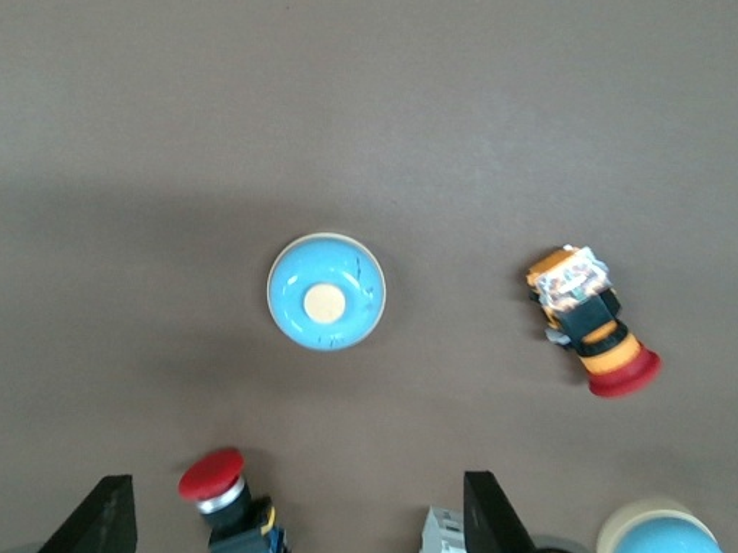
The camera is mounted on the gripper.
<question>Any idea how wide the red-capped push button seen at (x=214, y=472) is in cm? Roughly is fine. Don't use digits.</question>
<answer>Four centimetres</answer>
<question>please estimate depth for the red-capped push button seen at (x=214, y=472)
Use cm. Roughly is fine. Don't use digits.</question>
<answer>Thirty-one centimetres</answer>
